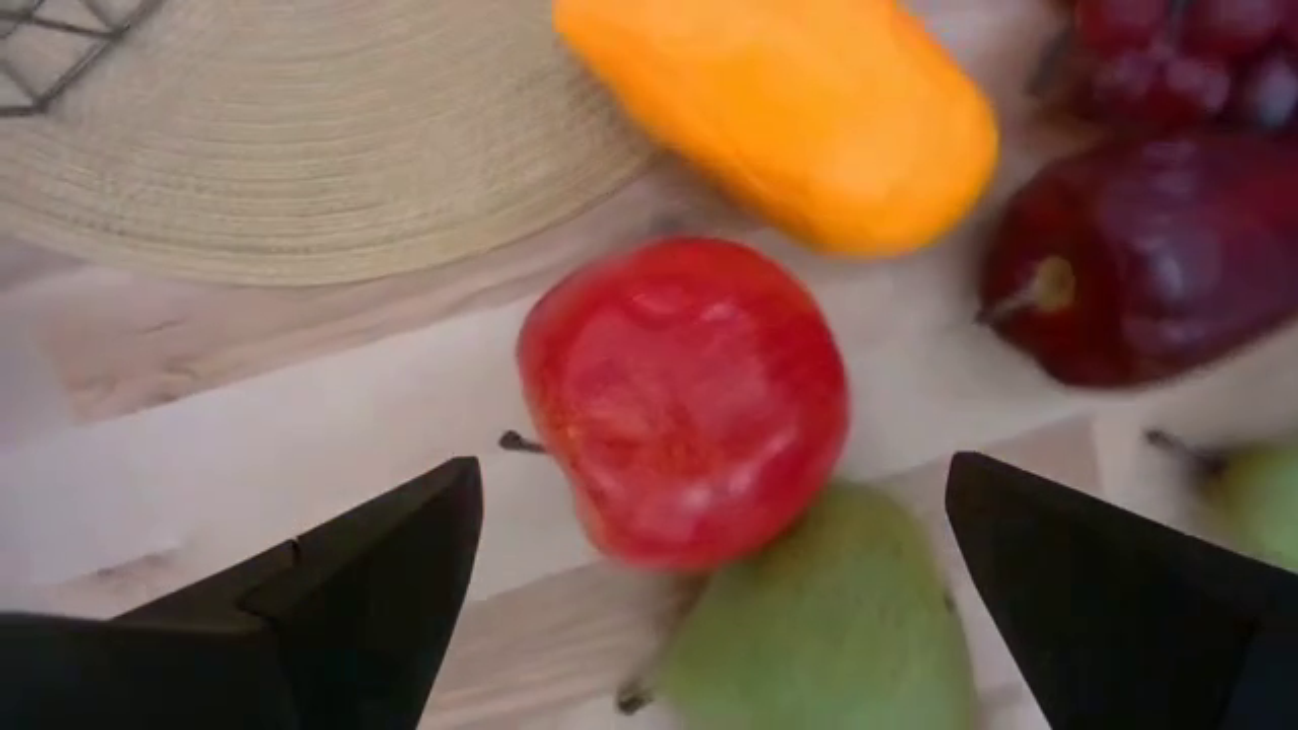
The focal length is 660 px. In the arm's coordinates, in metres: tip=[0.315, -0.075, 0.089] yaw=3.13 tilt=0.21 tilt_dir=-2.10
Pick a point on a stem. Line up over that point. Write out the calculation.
Stem: at (520, 445)
Where the gripper would land: (696, 452)
Error right in the image ≈ -0.043 m
Error up in the image ≈ -0.018 m
Image right, in the arm's axes = (cos(yaw), sin(yaw)) = (cos(3.13), sin(3.13)) = (-1.000, 0.012)
Image up, in the arm's axes = (-sin(yaw), cos(yaw)) = (-0.012, -1.000)
Move = error right × image right + error up × image up = -0.043 × (-1.000, 0.012) + (-0.018) × (-0.012, -1.000) = (0.043, 0.017) m
Target = tip + move = (0.315, -0.075) + (0.043, 0.017) = (0.358, -0.058) m
Length of the move = √(0.043² + 0.017²) = 0.046 m
Lined up before moving (within 0.02 m)? 0.046 ≥ 0.02, so no
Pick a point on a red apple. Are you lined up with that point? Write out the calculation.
Red apple: at (682, 361)
Where the gripper would land: (696, 452)
Error right in the image ≈ -0.002 m
Error up in the image ≈ 0.018 m
Image right, in the arm's axes = (cos(yaw), sin(yaw)) = (cos(3.13), sin(3.13)) = (-1.000, 0.012)
Image up, in the arm's axes = (-sin(yaw), cos(yaw)) = (-0.012, -1.000)
Move = error right × image right + error up × image up = -0.002 × (-1.000, 0.012) + 0.018 × (-0.012, -1.000) = (0.002, -0.018) m
Target = tip + move = (0.315, -0.075) + (0.002, -0.018) = (0.317, -0.093) m
Length of the move = √(0.002² + (-0.018)²) = 0.018 m
Lined up (within 0.02 m)? 0.018 < 0.02, so yes
